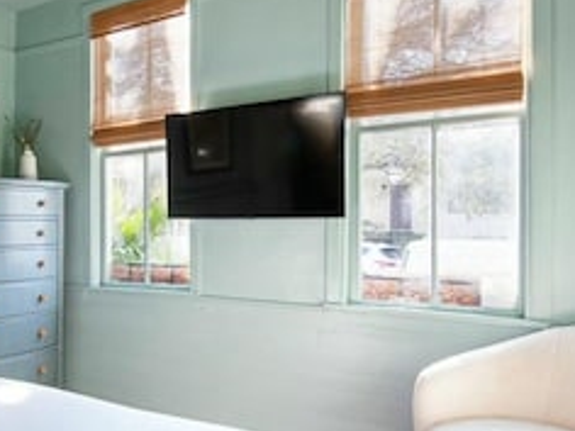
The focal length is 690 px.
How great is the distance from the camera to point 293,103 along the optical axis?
11.2 feet

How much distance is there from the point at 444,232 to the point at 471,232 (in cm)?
11

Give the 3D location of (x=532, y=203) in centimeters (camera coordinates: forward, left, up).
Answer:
(304, -92, 3)

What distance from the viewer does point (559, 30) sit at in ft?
10.0

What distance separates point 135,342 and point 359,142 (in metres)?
1.65

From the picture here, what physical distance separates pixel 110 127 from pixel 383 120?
5.19ft

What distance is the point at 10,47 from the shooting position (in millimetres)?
4388

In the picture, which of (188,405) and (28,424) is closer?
(28,424)

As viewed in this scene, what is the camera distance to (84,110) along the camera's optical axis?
13.5 feet

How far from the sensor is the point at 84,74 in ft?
13.6

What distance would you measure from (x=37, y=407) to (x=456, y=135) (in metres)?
2.20

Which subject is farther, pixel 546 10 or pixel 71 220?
pixel 71 220

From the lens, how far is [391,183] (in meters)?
3.36

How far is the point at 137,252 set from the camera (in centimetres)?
401

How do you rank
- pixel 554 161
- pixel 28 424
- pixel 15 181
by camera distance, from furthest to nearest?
1. pixel 15 181
2. pixel 554 161
3. pixel 28 424

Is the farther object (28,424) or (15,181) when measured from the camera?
(15,181)

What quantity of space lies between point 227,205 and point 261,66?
2.33ft

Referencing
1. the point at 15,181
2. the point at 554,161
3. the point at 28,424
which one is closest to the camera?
the point at 28,424

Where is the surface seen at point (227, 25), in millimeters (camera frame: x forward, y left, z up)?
(3689, 342, 973)

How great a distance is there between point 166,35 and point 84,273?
4.83 ft

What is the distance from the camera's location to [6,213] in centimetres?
363

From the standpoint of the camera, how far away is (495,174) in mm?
3184

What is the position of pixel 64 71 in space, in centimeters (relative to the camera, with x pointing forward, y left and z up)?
(420, 141, 90)
